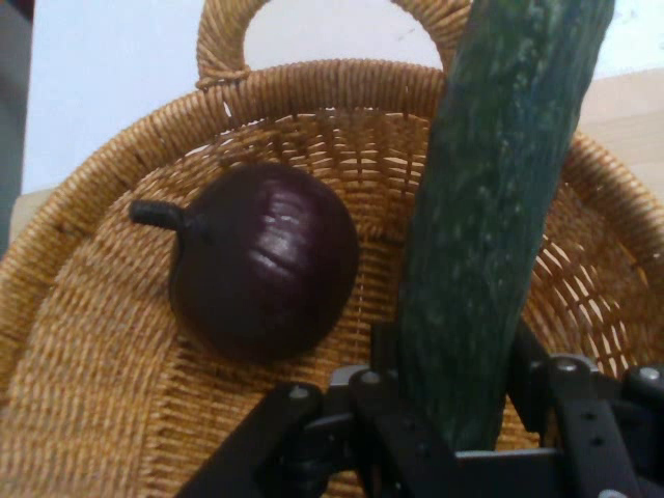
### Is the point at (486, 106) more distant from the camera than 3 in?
yes

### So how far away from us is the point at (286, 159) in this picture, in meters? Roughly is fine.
0.27 m

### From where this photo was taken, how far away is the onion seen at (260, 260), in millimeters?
219 mm

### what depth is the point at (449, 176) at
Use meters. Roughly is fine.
0.15 m

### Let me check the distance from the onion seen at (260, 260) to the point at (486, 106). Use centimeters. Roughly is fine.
10 cm

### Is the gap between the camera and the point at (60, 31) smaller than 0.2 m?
no

